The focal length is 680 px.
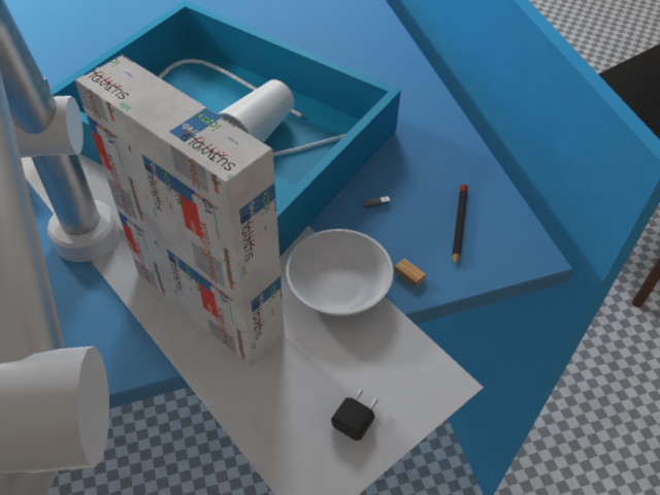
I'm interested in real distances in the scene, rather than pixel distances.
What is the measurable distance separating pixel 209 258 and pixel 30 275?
28.4 cm

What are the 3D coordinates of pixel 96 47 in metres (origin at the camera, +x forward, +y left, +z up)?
(1.140, 0.389, 0.332)

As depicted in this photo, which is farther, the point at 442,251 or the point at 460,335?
the point at 460,335

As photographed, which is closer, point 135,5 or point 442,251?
point 442,251

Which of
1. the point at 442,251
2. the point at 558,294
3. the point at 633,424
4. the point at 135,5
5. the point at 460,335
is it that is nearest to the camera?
the point at 442,251

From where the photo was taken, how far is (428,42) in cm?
123.2

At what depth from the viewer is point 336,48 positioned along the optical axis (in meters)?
1.15

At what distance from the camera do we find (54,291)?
824 mm

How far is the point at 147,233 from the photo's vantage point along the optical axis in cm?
73.0

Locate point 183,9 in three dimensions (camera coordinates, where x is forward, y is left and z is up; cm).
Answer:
(108.4, 23.3, 37.6)

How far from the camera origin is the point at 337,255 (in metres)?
0.85

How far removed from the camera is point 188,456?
1.55 m

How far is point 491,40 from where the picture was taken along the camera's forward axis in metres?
1.02

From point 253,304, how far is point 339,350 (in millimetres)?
141

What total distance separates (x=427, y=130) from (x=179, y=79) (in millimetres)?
397

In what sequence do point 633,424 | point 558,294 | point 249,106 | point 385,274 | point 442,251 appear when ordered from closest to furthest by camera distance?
point 385,274 → point 442,251 → point 249,106 → point 558,294 → point 633,424

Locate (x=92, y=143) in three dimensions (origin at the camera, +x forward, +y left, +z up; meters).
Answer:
(0.933, 0.324, 0.141)

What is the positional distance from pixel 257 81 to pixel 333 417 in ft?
1.93

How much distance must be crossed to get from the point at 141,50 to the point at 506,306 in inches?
28.68

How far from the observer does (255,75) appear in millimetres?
1092

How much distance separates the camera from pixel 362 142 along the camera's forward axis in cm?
92.6

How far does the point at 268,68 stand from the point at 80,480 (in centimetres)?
101.8
